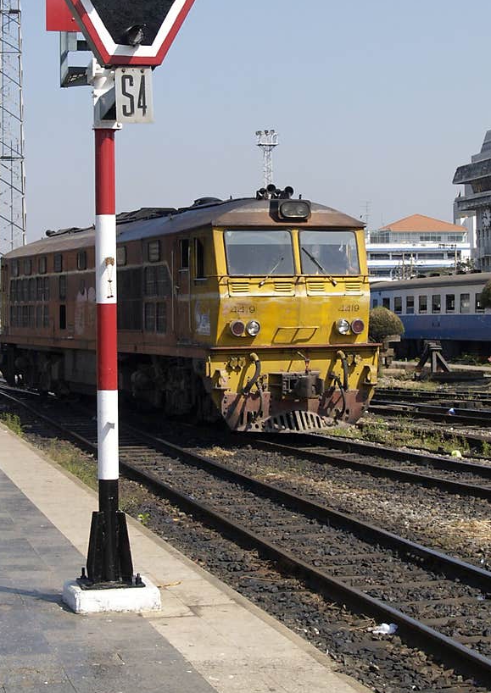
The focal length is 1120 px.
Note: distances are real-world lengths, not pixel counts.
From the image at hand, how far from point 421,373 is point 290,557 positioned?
24.6 m

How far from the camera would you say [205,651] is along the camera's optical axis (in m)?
6.05

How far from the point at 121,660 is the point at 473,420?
14563 millimetres

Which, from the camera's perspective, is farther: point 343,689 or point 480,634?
point 480,634

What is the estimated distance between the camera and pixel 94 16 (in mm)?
6846

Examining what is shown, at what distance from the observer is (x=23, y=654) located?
5848mm

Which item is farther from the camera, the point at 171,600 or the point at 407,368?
the point at 407,368

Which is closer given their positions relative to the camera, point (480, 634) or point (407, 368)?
point (480, 634)

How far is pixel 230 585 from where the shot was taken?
8432 millimetres

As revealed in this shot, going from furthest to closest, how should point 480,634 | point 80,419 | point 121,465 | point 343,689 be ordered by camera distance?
1. point 80,419
2. point 121,465
3. point 480,634
4. point 343,689

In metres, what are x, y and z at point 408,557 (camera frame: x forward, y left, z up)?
(9.02, -1.29, -1.68)

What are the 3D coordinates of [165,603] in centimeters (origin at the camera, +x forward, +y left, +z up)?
(715, 50, -161)

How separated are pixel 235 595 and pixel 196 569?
841 millimetres

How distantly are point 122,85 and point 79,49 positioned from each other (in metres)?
0.74

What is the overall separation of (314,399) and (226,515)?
502cm

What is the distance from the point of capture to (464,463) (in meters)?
13.7

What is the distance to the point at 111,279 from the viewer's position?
7206 mm

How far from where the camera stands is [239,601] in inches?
289

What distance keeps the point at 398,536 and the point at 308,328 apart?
6396mm

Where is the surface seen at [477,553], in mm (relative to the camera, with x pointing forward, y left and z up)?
(9188, -1878, -1673)

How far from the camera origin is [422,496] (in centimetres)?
1197

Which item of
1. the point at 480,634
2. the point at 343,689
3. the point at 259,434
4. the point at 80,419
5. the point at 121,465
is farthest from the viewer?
the point at 80,419

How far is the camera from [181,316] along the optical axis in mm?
16372
